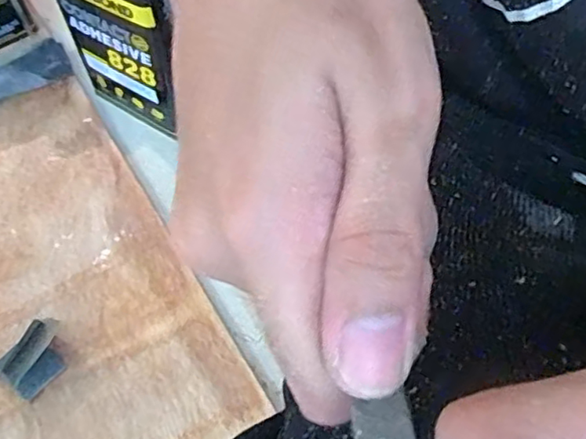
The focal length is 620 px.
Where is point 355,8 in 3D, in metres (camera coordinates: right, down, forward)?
(0.013, -0.044, 0.128)

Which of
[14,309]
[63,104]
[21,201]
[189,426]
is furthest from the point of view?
[63,104]

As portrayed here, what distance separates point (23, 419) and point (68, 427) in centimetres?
4.7

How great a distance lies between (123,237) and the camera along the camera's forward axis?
0.693m

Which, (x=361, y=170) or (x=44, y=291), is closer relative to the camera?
(x=361, y=170)

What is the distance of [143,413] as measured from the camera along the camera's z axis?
594 mm

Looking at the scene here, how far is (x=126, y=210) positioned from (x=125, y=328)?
0.145 meters

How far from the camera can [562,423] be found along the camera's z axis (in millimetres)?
97

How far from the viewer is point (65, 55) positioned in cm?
81.5

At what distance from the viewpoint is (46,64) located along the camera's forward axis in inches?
31.05

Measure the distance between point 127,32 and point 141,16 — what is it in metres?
0.046

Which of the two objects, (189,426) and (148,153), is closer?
(189,426)

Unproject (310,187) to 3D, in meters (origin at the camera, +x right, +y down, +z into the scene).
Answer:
(0.003, -0.006, 0.119)

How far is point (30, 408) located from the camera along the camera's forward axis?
1.958ft

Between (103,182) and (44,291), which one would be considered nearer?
(44,291)

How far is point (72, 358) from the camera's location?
624 millimetres

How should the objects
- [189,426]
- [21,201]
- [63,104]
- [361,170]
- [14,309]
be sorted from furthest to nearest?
[63,104], [21,201], [14,309], [189,426], [361,170]

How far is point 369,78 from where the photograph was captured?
0.120 metres

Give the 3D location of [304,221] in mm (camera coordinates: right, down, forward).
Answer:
(2, 0, 118)

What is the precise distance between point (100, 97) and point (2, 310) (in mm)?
301

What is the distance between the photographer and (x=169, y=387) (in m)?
0.606

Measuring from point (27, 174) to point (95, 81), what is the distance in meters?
0.153

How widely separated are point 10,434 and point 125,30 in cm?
42.3
